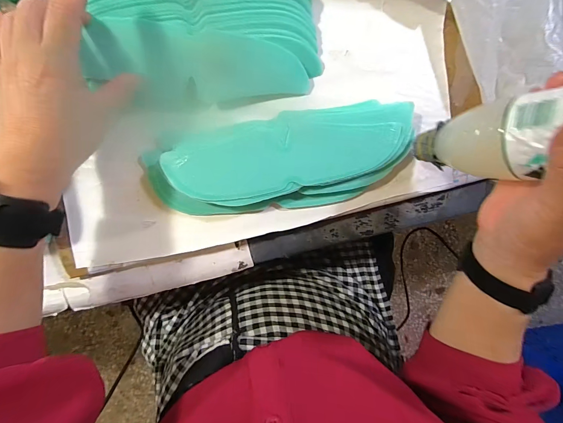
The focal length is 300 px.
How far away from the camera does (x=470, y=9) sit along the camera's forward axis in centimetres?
29.2

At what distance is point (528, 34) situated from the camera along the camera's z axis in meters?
0.29

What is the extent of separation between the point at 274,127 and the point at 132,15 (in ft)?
0.54

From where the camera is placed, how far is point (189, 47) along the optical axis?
0.29 m

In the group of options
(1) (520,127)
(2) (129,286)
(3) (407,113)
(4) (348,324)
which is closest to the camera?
(1) (520,127)

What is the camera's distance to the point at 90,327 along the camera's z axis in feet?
3.53

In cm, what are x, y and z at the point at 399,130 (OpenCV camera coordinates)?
(12.5, -8.6, 30.9)

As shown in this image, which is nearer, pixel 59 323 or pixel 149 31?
pixel 149 31

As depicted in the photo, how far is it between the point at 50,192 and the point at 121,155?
9.3 centimetres

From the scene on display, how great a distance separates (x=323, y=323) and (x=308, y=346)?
93 mm

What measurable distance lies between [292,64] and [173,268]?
0.867 feet

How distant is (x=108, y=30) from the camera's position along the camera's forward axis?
276 millimetres

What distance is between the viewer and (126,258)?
33.5 cm

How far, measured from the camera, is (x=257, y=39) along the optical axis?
29.2 centimetres

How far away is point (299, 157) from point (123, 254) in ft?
0.72

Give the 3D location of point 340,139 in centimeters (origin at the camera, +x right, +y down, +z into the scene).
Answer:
(6.1, -7.5, 30.5)

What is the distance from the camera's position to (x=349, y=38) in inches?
12.65

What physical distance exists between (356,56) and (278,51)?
0.298 ft

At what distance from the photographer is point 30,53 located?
22.0cm

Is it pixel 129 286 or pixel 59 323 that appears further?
pixel 59 323

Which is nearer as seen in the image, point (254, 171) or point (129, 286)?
point (254, 171)

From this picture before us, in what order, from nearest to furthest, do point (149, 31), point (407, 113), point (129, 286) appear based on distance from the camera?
point (149, 31), point (407, 113), point (129, 286)

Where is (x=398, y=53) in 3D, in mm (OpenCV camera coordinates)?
(133, -178, 328)
